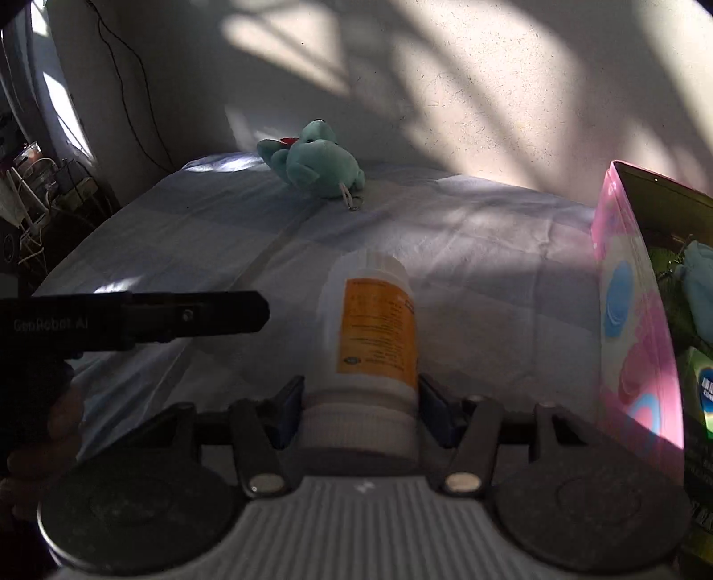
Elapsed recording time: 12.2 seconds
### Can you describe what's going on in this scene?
A dark gripper is positioned around a labelled bottle on a pale cloth-covered surface, with a soft toy further back and a colourful open box on the right. Part of a hand and a second dark device show at the left. Patches of sunlight and shadow fall across the wall behind.

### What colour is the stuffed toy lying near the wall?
Teal, or light blue-green

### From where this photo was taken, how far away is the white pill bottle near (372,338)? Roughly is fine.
12 cm

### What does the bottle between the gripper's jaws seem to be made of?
It seems to be made of plastic.

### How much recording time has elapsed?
12.2 seconds

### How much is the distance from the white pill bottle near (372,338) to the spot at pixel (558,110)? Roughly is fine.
30 cm

